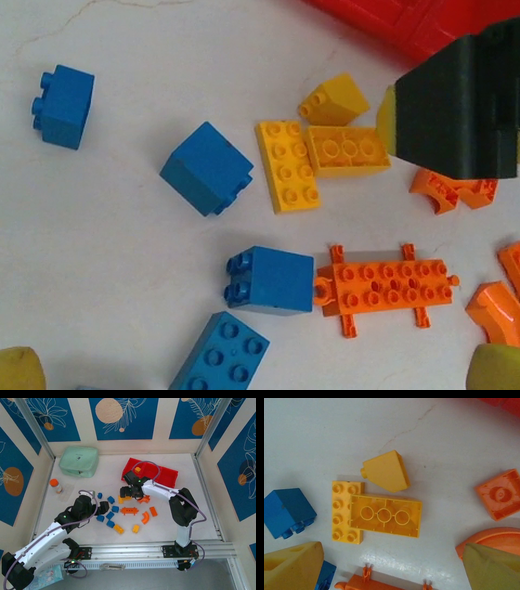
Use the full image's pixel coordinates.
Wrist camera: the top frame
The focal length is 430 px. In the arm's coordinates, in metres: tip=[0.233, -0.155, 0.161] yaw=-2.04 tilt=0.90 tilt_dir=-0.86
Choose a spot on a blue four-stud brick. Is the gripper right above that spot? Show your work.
Blue four-stud brick: at (221, 367)
Going straight down, the gripper lands at: (133, 369)
Gap right in the picture ≈ 0.041 m
Gap up in the picture ≈ 0.001 m
Picture right, in the arm's axes = (cos(yaw), sin(yaw)) = (cos(-2.04), sin(-2.04)) = (-0.452, -0.892)
Picture up, in the arm's axes = (-sin(yaw), cos(yaw)) = (0.892, -0.452)
Move = gap right * picture right + gap up * picture up = 0.041 * (-0.452, -0.892) + 0.001 * (0.892, -0.452) = (-0.018, -0.037) m
Target = tip + move = (0.233, -0.155) + (-0.018, -0.037) = (0.215, -0.192) m
Distance to move = sqrt((-0.018)^2 + (-0.037)^2) = 0.041 m
Lined up (within 0.02 m)? 0.041 >= 0.02, so no
